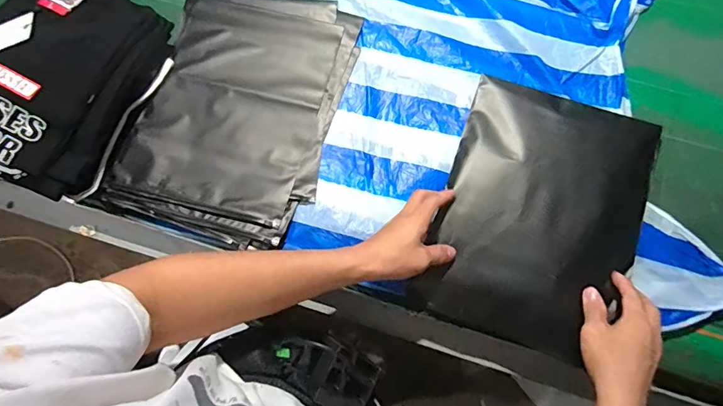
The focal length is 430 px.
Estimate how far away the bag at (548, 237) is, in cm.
55.9
